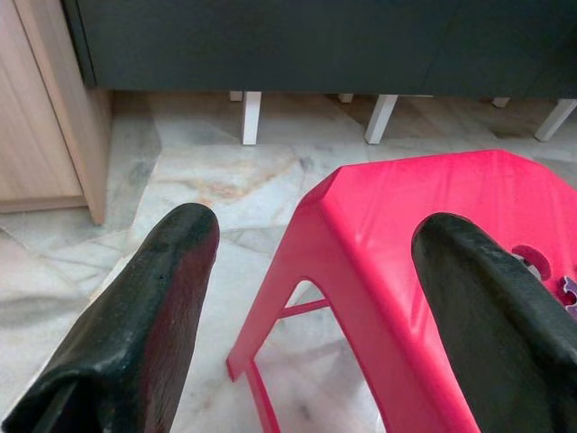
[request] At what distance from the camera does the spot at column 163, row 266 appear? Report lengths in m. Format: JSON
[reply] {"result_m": 0.070}
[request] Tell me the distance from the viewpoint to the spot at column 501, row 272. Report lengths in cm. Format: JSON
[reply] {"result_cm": 7.0}
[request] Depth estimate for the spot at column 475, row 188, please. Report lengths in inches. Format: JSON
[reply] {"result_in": 12.6}
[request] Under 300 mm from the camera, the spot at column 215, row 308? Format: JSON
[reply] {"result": false}
